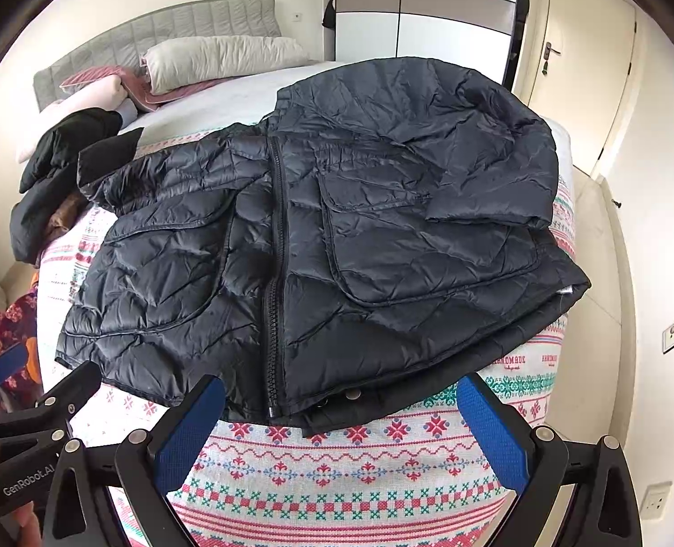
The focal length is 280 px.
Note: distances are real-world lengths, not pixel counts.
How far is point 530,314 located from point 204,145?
429 mm

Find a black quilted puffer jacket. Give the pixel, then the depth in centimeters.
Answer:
[295, 249], 25.3 centimeters

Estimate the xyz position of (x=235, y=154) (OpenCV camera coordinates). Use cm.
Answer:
(-13.8, -16.5, 33.7)

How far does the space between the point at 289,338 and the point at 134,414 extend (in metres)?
0.156

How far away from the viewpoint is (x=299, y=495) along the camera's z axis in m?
0.124

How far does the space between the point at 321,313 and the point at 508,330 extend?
0.480ft

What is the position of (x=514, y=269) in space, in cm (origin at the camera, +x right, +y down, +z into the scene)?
(15.2, -0.6, 20.3)

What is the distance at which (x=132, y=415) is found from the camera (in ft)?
0.528

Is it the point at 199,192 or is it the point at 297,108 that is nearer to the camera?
the point at 199,192

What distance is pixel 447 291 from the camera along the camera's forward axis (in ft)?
0.641

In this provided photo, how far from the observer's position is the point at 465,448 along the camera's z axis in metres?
0.140

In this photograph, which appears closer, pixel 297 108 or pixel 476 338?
pixel 476 338

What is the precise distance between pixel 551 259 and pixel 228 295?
296mm

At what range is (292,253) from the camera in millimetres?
251

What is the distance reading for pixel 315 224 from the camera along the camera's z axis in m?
0.271

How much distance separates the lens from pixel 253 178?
0.335m

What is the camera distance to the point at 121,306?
0.618 ft

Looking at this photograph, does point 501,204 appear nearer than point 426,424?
No
